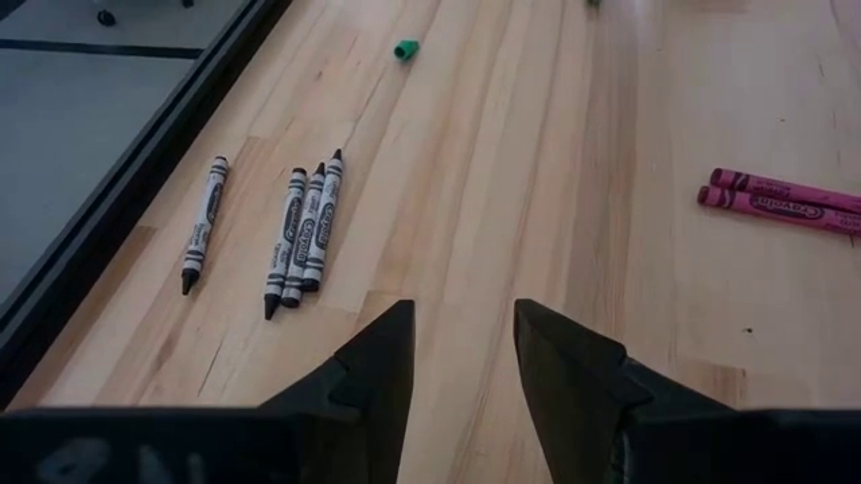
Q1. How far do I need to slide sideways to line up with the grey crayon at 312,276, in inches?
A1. Left: 2.7 inches.

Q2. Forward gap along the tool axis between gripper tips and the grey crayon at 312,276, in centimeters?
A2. 9.8 centimeters.

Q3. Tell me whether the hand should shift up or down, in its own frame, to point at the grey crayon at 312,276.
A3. Down.

